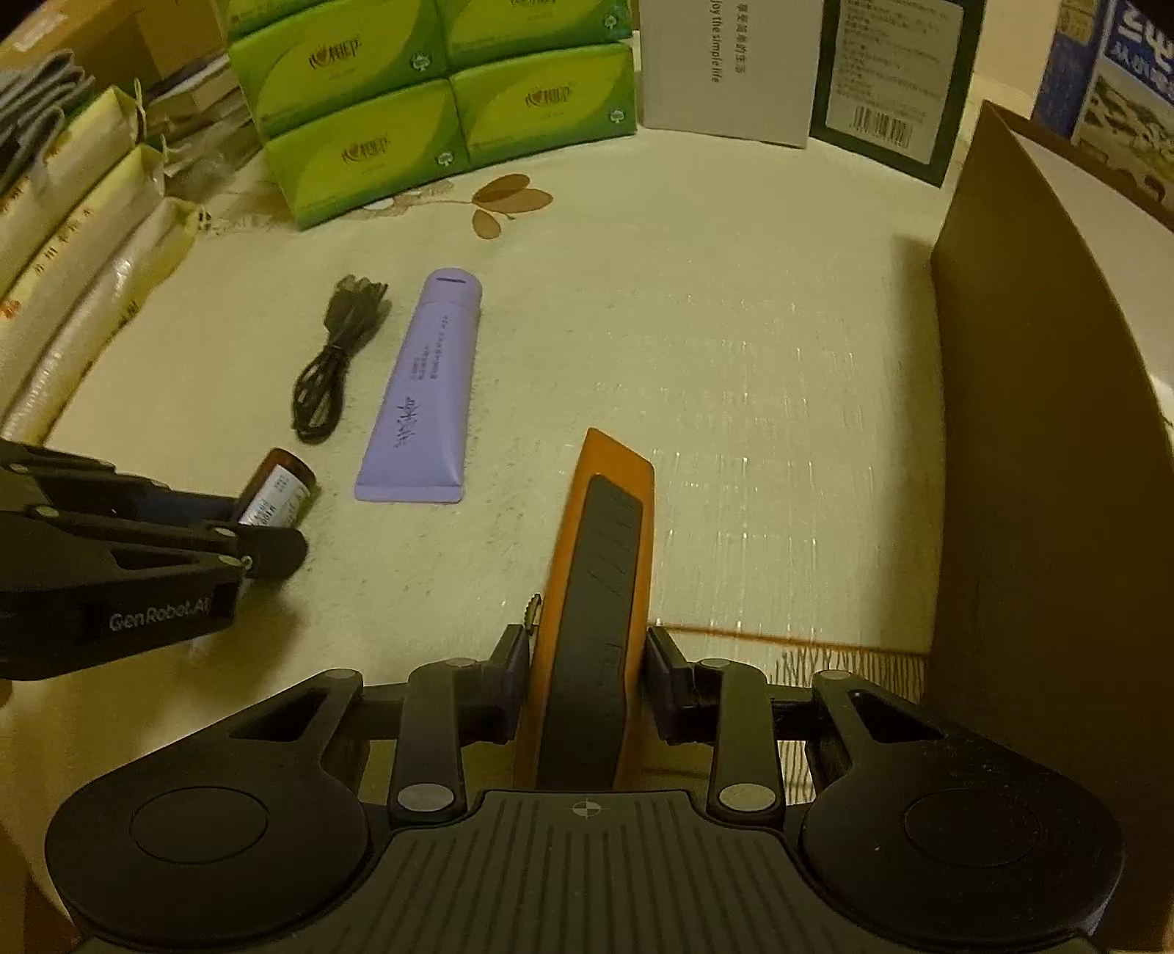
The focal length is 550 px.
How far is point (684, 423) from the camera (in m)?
0.211
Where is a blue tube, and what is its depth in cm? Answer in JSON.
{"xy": [413, 459], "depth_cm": 20.2}
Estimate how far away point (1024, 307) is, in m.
0.134
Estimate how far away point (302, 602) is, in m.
0.181
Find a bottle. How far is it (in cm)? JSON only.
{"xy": [275, 494], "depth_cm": 17.9}
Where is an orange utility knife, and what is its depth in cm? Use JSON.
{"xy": [580, 717], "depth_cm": 11.9}
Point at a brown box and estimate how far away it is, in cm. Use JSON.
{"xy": [1037, 494], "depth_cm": 11.3}
